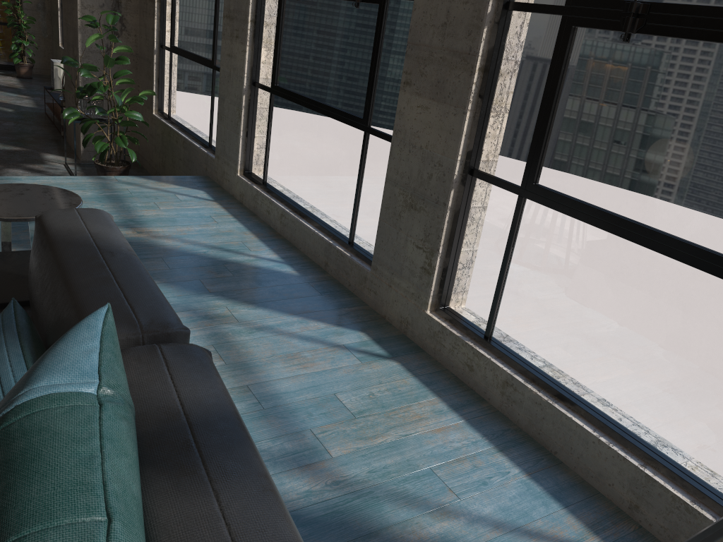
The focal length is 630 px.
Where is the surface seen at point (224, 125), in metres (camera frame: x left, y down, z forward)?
(1.00, -1.06, 4.57)

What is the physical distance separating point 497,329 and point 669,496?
0.86m

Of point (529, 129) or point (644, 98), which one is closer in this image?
point (644, 98)

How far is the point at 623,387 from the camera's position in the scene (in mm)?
2027

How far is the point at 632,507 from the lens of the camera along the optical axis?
1.95 m

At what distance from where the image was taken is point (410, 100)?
8.91 ft

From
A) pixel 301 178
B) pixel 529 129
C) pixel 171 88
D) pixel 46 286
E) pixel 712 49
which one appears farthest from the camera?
pixel 171 88

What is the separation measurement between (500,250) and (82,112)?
14.3 feet

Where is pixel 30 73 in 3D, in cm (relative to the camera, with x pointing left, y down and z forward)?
(574, -342, 1087)

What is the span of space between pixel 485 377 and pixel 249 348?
96 centimetres

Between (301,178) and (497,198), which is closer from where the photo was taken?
(497,198)

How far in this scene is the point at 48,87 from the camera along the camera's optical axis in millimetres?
8333

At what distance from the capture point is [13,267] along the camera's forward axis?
6.81 ft

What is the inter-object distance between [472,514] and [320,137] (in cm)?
231

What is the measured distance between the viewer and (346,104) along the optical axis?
3.29 meters

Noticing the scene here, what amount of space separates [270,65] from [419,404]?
2.59m

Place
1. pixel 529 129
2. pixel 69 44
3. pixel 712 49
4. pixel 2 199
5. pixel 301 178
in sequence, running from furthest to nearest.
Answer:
pixel 69 44
pixel 301 178
pixel 2 199
pixel 529 129
pixel 712 49

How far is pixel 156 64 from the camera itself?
601 centimetres

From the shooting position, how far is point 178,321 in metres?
1.31

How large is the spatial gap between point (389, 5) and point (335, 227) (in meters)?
1.19

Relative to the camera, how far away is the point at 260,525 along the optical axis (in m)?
0.82

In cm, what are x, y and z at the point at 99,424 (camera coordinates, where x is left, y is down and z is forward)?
(34, 20, 81)
